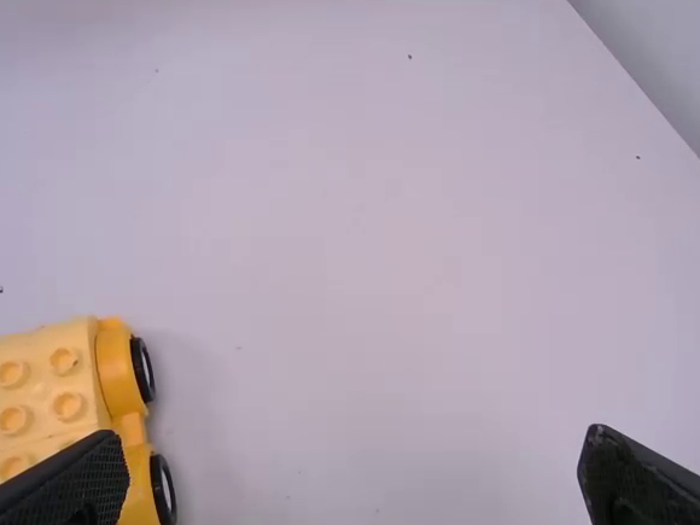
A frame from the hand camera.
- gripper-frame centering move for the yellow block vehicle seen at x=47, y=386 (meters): left 0.102; down 0.029
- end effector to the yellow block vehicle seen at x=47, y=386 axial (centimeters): 5.6
